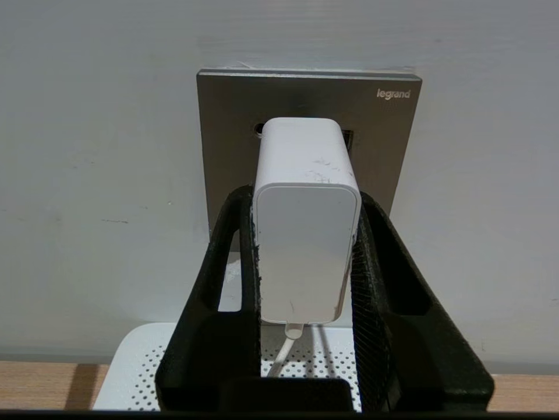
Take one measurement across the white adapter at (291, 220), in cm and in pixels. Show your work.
Real span: about 3.0 cm
Edges: (252, 216), (356, 229)
Span in the image = sqrt((356 - 252)^2 + (229 - 216)^2) = 105 px
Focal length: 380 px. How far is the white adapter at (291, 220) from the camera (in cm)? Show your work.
Depth = focal length * real span / span in the image = 380 * 3.0 / 105 = 10.9 cm
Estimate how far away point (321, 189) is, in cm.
10.1
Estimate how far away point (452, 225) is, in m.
0.188
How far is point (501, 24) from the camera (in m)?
0.138
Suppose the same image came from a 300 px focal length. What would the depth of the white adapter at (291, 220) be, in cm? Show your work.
Depth = focal length * real span / span in the image = 300 * 3.0 / 105 = 8.6 cm
